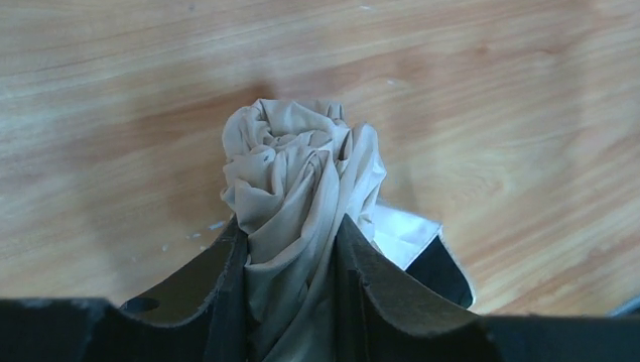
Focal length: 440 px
sensor-to-point at <614, 185> distance:
347 mm
sensor-to-point at <51, 118> distance:
167 mm
sensor-to-point at <555, 138> distance:
301 mm
sensor-to-point at <601, 110> distance:
312 mm
